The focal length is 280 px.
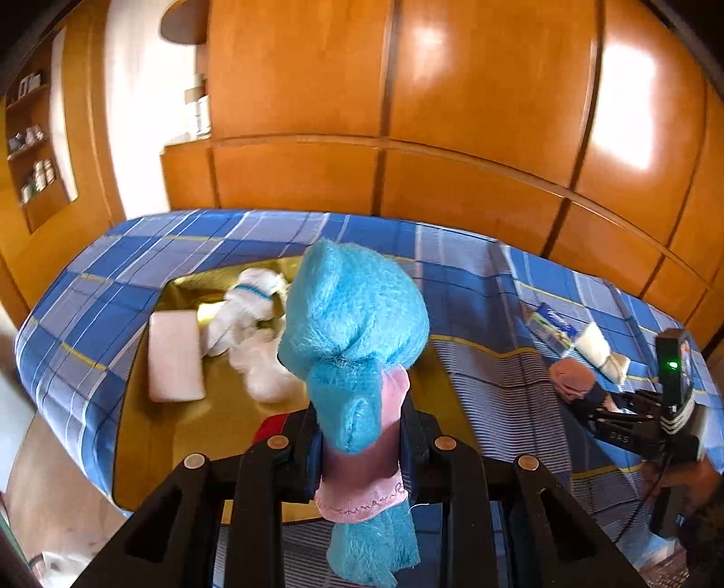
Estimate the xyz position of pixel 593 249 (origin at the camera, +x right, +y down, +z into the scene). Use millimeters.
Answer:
(525, -150, 450)

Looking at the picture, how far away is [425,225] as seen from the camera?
19.17 inches

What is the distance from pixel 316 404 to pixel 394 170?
488 mm

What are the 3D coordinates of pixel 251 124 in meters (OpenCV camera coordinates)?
(-0.219, -0.386, 0.432)

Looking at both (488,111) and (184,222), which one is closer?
(488,111)

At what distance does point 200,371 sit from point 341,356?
215 mm

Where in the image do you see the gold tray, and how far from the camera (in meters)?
[150, 434], 0.187 meters

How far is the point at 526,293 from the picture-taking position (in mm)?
386

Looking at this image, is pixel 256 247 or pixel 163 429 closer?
pixel 163 429

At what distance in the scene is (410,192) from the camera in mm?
489

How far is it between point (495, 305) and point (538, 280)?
144 mm

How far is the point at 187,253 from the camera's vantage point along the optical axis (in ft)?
1.370

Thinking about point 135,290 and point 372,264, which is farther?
point 135,290

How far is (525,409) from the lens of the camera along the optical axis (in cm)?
24.3

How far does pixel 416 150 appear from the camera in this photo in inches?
17.06

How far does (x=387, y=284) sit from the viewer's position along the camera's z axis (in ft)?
0.309

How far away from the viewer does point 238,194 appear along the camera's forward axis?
0.550 m

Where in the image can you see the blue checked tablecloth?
(453, 281)

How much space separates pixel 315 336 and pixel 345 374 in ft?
0.050
